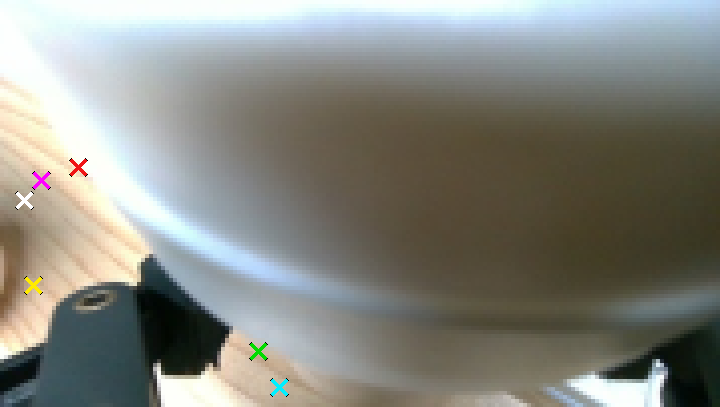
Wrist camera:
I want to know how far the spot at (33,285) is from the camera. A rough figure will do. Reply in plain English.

Seen from the camera, the spot at (33,285) lies at a depth of 6 in.

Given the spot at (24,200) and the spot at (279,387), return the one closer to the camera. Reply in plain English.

Comparing the spot at (24,200) and the spot at (279,387), the smaller distance from the camera belongs to the spot at (279,387).

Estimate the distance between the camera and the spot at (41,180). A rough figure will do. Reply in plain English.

Relative to the camera, the spot at (41,180) sits at a depth of 7 in.

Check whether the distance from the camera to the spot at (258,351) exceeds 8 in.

nope

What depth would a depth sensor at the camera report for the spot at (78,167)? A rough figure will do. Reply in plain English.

The camera sees the spot at (78,167) at a depth of 7 in.

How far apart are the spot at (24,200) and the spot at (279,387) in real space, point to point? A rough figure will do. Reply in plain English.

Measured in 3D, the distance from the spot at (24,200) to the spot at (279,387) is 6 in.

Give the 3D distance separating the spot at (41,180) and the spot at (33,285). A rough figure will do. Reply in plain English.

The vector from the spot at (41,180) to the spot at (33,285) has a length of 2 in.

